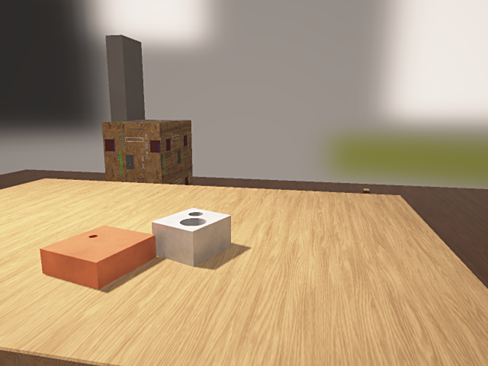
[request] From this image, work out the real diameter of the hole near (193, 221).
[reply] 4 cm
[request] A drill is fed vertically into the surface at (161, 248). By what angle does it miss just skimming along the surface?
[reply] 0 deg
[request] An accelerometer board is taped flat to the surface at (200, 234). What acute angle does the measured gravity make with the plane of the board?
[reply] 0 deg
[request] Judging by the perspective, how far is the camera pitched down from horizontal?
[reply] 11 deg
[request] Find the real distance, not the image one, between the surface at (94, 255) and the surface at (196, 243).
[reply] 14 cm
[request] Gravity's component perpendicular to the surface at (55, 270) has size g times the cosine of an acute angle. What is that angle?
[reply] 90 deg
